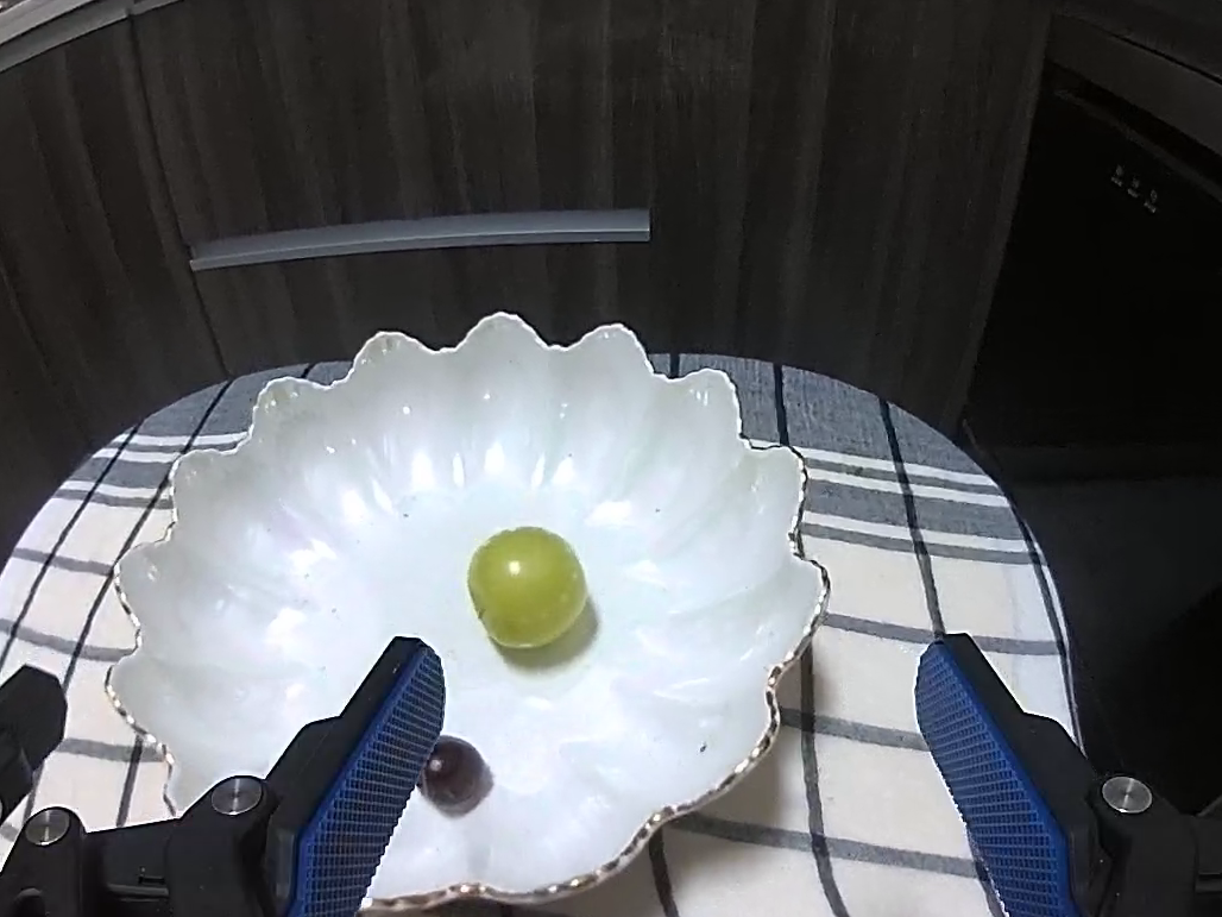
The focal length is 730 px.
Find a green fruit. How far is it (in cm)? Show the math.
Pixel: (526, 575)
Edges: (508, 529), (546, 644)
Span in the image = sqrt((546 - 508)^2 + (644 - 529)^2) = 121 px
True span: about 4.7 cm
Depth = focal length * true span / span in the image = 730 * 4.7 / 121 = 28.4 cm
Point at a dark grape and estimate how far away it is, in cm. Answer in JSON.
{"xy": [453, 779], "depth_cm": 22.9}
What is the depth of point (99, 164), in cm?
65.3
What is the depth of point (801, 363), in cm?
90.6
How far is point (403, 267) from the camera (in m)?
0.79
